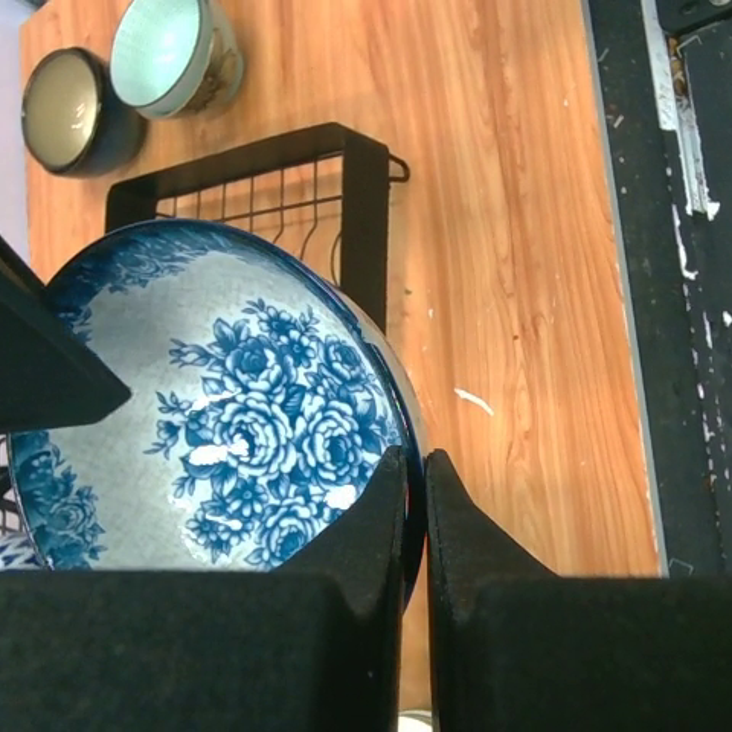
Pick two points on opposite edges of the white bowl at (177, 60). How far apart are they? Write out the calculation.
Physical size ≈ 11.4 cm
Edges: (112, 59), (241, 59)
Apparent size = 241 - 112 = 129 px
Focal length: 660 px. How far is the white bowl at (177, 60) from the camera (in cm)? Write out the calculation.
Depth = focal length × physical size / apparent size = 660 × 11.4 / 129 = 58.3 cm
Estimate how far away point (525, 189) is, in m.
0.435
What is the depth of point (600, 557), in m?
0.403
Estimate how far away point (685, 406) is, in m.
0.380
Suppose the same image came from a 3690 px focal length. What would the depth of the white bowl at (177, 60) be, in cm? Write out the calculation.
Depth = focal length × physical size / apparent size = 3690 × 11.4 / 129 = 326.1 cm
